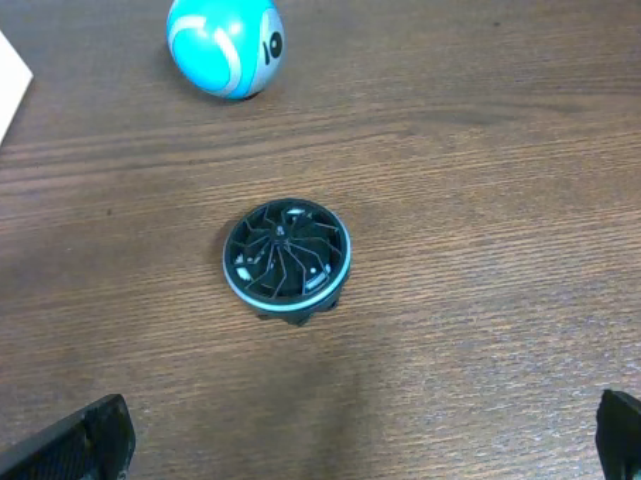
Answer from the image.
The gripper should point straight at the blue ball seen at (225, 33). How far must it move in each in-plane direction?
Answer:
left 6.2 cm / up 7.6 cm
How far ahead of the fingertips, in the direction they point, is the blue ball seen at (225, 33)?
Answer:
~17.0 cm
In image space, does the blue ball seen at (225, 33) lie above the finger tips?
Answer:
yes
